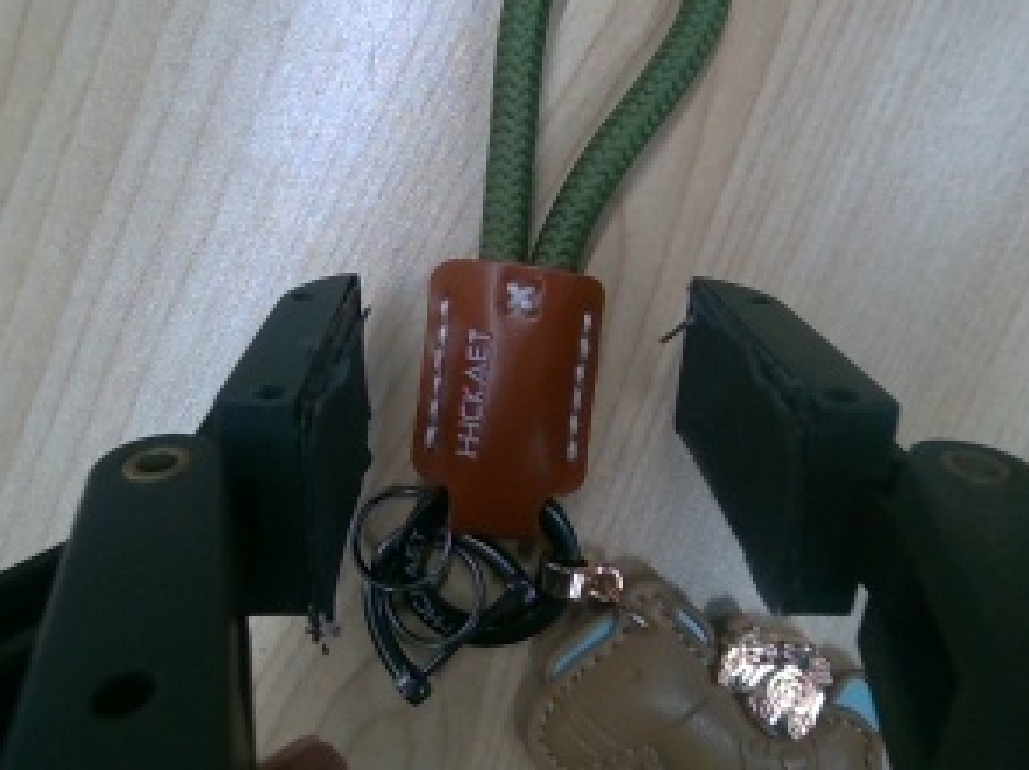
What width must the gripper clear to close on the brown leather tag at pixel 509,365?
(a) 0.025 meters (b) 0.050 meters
(a)
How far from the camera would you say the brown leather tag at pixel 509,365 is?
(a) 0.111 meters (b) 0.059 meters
(a)
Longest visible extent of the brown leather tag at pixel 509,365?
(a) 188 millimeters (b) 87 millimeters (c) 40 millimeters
(c)
